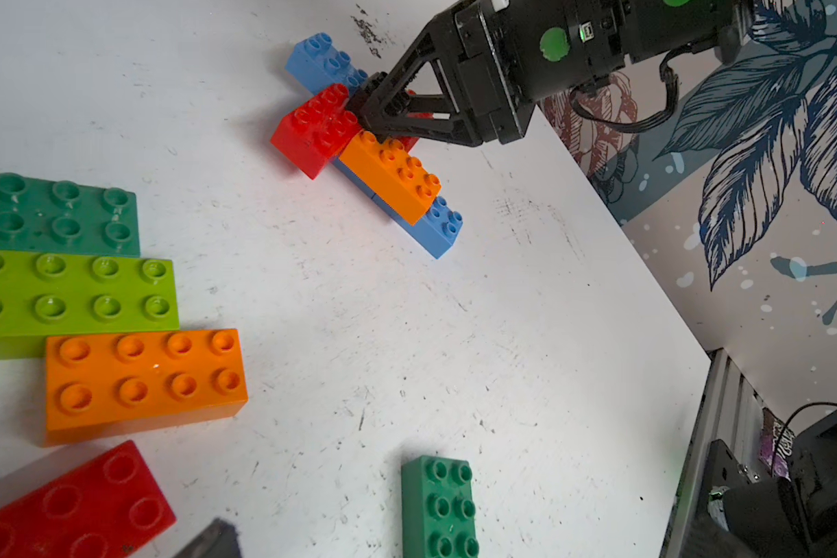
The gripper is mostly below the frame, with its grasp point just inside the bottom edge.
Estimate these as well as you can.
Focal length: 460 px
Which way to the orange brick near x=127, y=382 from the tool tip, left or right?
left
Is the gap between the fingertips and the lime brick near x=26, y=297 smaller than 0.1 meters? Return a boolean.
false
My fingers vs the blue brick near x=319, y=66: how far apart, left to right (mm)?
left by 95
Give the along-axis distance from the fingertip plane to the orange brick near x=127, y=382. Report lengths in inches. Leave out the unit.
2.7
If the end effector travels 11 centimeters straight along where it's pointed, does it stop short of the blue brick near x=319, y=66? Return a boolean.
true
